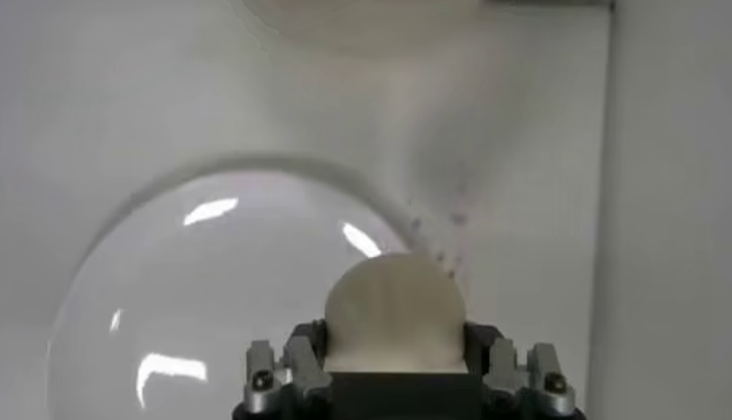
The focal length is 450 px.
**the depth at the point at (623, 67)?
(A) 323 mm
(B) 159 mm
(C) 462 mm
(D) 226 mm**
C

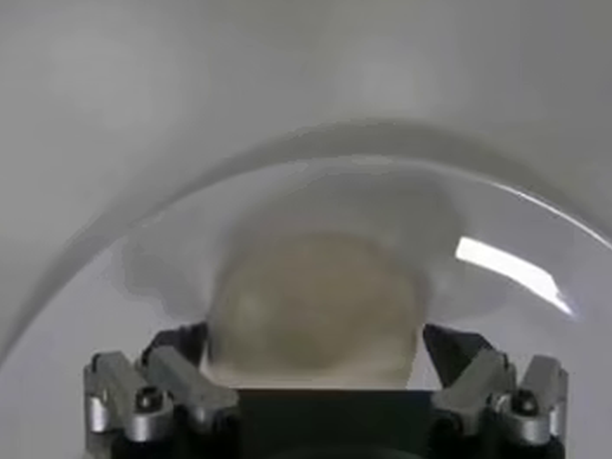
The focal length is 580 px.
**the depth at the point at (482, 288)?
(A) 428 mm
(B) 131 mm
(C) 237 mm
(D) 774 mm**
C

